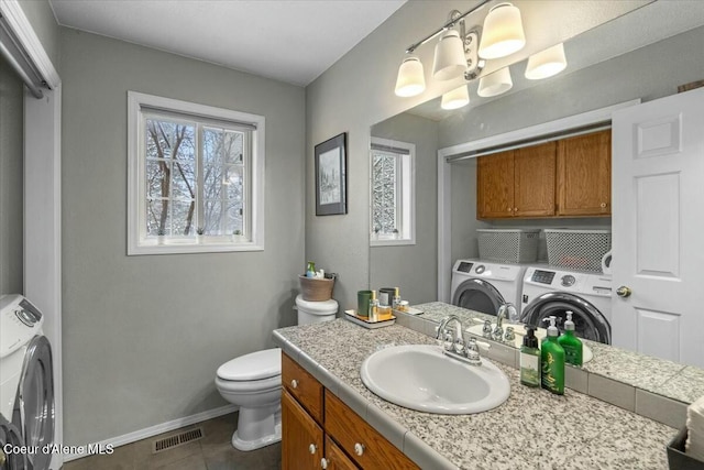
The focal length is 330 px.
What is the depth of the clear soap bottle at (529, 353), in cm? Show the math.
Edges: (530, 327), (530, 386)
Real size ~ 17.5 cm
Apparent size = 386 - 327 = 59 px
Depth = focal length * real size / apparent size = 330 * 17.5 / 59 = 97.9 cm
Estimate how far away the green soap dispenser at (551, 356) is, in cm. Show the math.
Edges: (553, 318), (552, 393)
Real size ~ 21.1 cm
Apparent size = sqrt((553 - 552)**2 + (393 - 318)**2) = 75 px
Depth = focal length * real size / apparent size = 330 * 21.1 / 75 = 92.8 cm
